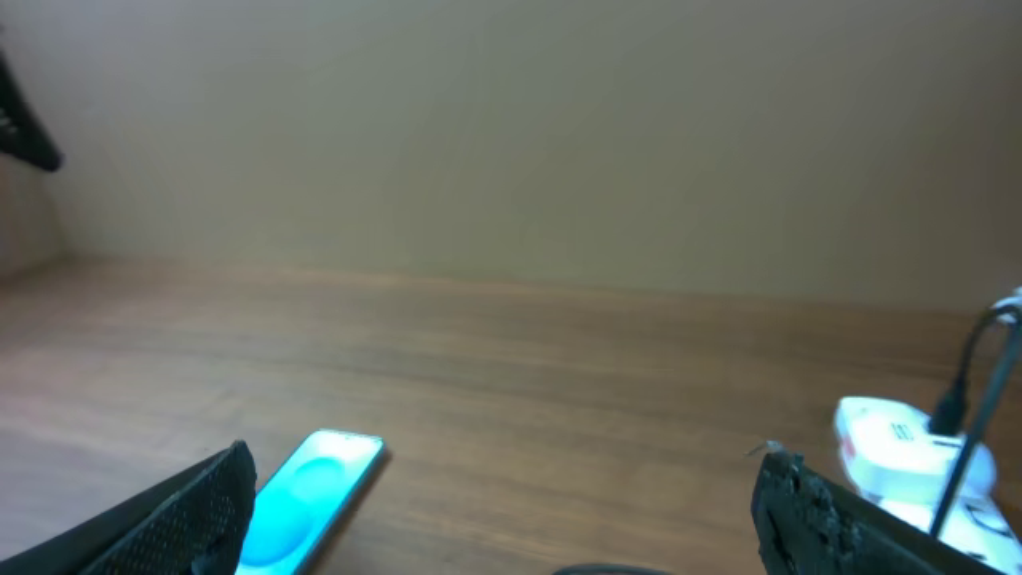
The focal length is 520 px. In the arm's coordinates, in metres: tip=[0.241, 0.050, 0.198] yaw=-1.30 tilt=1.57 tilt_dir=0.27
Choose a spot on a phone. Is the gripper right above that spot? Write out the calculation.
Phone: pixel (307, 497)
Going straight down, the gripper lands: below the picture
Error right in the picture ≈ -0.150 m
Error up in the picture ≈ 0.192 m
Picture right, in the arm's axes = (cos(yaw), sin(yaw)) = (cos(-1.30), sin(-1.30)) = (0.267, -0.964)
Picture up, in the arm's axes = (-sin(yaw), cos(yaw)) = (0.964, 0.267)
Move = error right * picture right + error up * picture up = -0.150 * (0.267, -0.964) + 0.192 * (0.964, 0.267) = (0.145, 0.196) m
New position = tip + move = (0.241, 0.050) + (0.145, 0.196) = (0.386, 0.246) m
Distance to move = sqrt(0.145^2 + 0.196^2) = 0.244 m
Lined up (within 0.02 m)? 0.244 >= 0.02, so no
